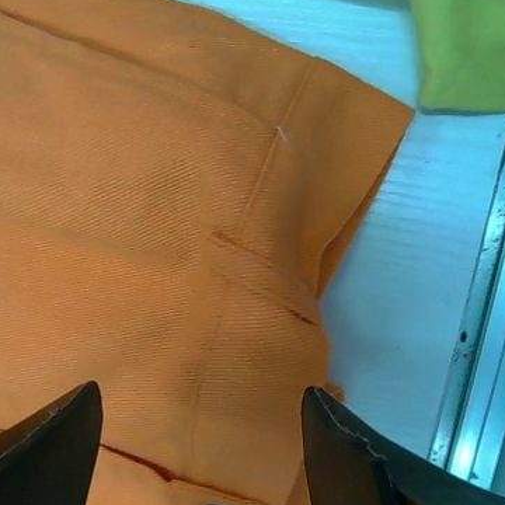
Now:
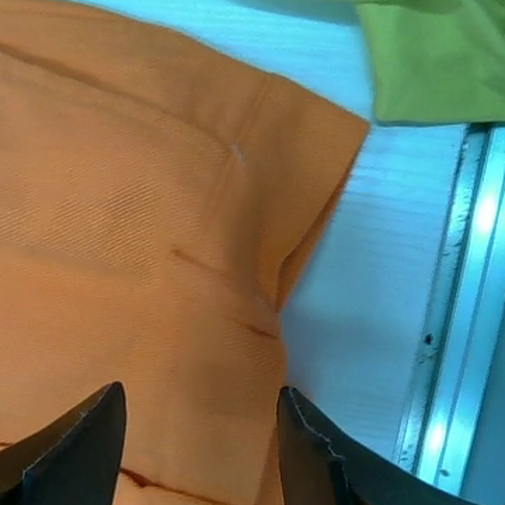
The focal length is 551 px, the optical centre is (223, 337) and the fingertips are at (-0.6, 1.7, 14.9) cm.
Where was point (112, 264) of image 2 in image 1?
[149, 246]
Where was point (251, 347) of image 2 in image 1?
[293, 335]
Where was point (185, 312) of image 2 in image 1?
[225, 297]
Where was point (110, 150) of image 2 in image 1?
[150, 129]
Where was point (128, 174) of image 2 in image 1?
[169, 153]
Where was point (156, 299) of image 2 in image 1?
[194, 283]
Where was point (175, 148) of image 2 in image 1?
[219, 128]
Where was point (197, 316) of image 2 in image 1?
[237, 301]
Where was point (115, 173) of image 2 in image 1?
[156, 151]
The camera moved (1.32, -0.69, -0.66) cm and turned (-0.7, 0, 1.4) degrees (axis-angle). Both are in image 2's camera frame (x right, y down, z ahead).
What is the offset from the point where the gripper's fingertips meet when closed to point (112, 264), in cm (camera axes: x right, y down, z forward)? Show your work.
Match in image 1: (149, 246)
Lens distortion: small
Corrected for the turn = (149, 246) rotated by (0.7, 0, -1.4) degrees = (147, 241)
Shift in x = 147 − 112 = 35 px
Pixels from centre = 147 − 223 = -76 px
Depth = (focal length × move right − pixels from centre × move ahead) / shift = (551 × 1.32 − (-76) × (-0.66)) / 35 = (727.32 − 50.16) / 35 = 677.16 / 35 = 19.3 cm
Right of the camera = (x − centre x) × depth / focal length = (112 − 223) × 19.3 / 551 = -3.9 cm
Down from the camera = (y − centre y) × depth / focal length = (264 − 337) × 19.3 / 551 = -2.6 cm
From the fingertips = (right, down, depth) − fingertips = (-3.9, -2.6, 19.3) − (-0.6, 1.7, 14.9) = (-3.3, -4.3, 4.4) cm
If I closed now, would that point be between the fingertips? no
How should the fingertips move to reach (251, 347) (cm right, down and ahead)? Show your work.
Match in image 1: (293, 335)
Lens distortion: small
Corrected for the turn = (293, 335) rotated by (0.7, 0, -1.4) degrees = (293, 327)
Shift in x = 293 − 251 = 42 px
Pixels from centre = 293 − 223 = 70 px
Depth = (focal length × move right − pixels from centre × move ahead) / shift = (551 × 1.32 − 70 × (-0.66)) / 42 = (727.32 − (-46.2)) / 42 = 773.52 / 42 = 18.4 cm
Right of the camera = (x − centre x) × depth / focal length = (251 − 223) × 18.4 / 551 = 0.9 cm
Down from the camera = (y − centre y) × depth / focal length = (347 − 337) × 18.4 / 551 = 0.3 cm
From the fingertips = (right, down, depth) − fingertips = (0.9, 0.3, 18.4) − (-0.6, 1.7, 14.9) = (1.5, -1.4, 3.5) cm
If I closed now, would that point be between the fingertips? no
